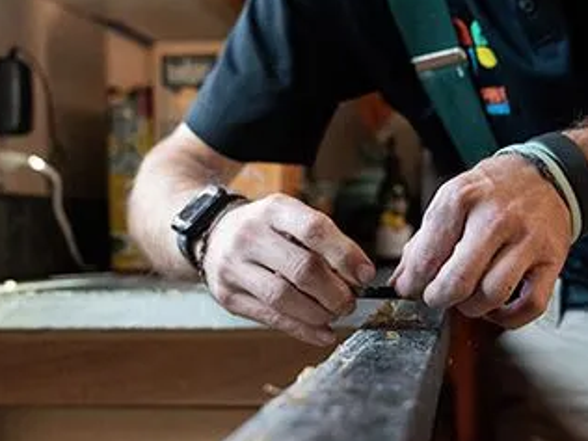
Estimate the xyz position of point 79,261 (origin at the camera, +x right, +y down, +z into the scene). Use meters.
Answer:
(-0.30, 0.06, 1.67)

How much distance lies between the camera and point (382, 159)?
2.25 m

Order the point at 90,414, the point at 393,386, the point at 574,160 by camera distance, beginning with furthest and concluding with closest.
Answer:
1. the point at 90,414
2. the point at 574,160
3. the point at 393,386

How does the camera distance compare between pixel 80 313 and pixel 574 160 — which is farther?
pixel 80 313

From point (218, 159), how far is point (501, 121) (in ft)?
0.94

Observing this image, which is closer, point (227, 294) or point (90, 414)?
point (227, 294)

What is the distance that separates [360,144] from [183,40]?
0.63 meters

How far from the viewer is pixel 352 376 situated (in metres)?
0.52

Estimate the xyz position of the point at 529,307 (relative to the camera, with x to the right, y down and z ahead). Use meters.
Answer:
(0.14, 0.05, 0.72)

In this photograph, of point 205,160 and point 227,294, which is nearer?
point 227,294

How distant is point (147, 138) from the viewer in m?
1.72

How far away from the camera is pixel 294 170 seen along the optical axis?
1774 millimetres

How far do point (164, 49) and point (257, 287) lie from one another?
1008 mm

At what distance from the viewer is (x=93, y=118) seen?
1853 millimetres

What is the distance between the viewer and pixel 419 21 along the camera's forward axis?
106 cm

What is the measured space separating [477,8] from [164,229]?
338mm

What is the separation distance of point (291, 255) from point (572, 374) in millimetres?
413

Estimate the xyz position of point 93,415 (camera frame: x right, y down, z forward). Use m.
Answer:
(-0.22, 0.22, 1.32)

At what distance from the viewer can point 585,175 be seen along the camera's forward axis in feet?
2.38

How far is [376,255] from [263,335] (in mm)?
783

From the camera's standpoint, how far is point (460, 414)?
1.08 metres

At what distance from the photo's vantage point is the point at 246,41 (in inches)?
45.9

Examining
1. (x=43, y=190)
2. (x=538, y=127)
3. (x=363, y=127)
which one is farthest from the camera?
(x=363, y=127)
